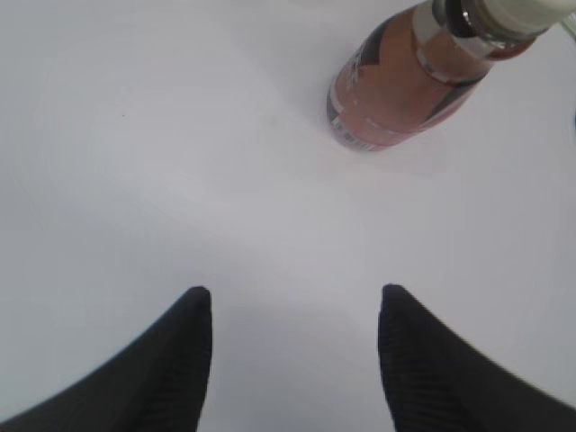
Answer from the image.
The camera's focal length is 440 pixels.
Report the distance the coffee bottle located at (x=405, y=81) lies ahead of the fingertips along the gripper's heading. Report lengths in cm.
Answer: 9.5
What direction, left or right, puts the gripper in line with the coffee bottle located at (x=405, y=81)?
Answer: right
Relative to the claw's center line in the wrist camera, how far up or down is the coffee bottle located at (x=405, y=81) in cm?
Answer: up: 5.3
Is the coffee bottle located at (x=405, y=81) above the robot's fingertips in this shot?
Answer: yes
